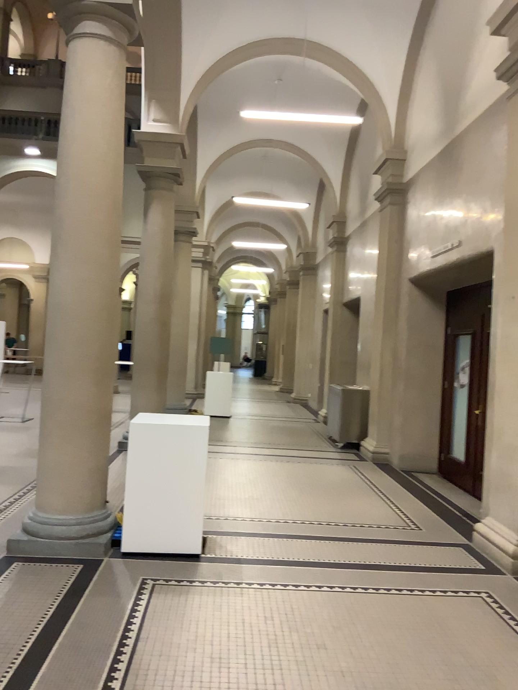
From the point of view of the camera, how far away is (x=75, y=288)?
4.38 meters

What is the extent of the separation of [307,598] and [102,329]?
2467mm

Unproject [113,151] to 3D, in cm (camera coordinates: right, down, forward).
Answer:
(-112, -144, 445)

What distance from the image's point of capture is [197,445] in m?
4.38

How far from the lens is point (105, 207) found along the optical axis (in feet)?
14.6

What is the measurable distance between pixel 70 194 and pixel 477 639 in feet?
13.3

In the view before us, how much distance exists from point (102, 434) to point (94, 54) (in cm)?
293

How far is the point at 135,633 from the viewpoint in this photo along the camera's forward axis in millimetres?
3156

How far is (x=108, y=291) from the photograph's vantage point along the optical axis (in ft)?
14.9

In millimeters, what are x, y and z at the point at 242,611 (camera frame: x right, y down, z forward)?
(-91, 1658, 3477)

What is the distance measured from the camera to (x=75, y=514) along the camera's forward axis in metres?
4.41

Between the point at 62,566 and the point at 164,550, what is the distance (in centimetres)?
73

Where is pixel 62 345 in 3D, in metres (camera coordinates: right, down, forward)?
(-1.47, 0.06, 4.32)

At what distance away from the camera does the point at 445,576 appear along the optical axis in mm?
4230

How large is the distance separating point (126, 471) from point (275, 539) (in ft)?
4.49

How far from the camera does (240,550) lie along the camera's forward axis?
4.48 m

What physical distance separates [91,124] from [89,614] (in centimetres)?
342

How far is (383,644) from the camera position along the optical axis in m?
3.21
